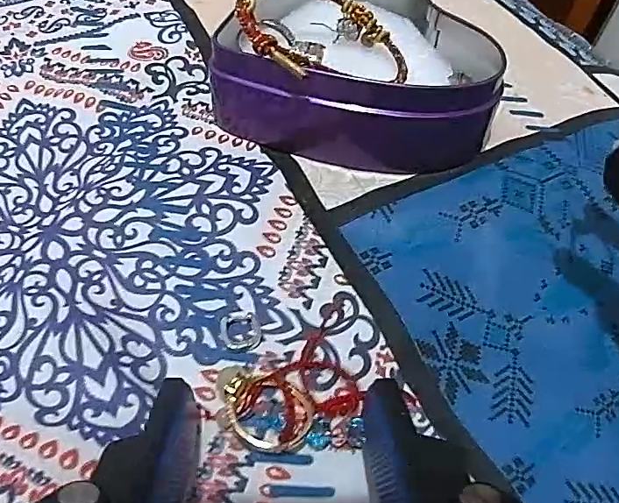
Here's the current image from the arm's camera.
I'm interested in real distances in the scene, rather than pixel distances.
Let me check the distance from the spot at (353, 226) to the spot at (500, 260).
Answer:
From the spot at (353, 226) to the spot at (500, 260) it is 1.9 inches.
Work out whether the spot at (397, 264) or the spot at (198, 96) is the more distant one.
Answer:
Of the spot at (397, 264) and the spot at (198, 96), the more distant from the viewpoint is the spot at (198, 96).
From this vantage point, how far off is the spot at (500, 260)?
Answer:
The depth of the spot at (500, 260) is 6.4 inches.
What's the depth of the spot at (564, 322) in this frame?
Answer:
The distance between the camera and the spot at (564, 322) comes out to 6.0 inches.
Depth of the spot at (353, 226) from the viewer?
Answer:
From the lens, the spot at (353, 226) is about 6.6 inches away.
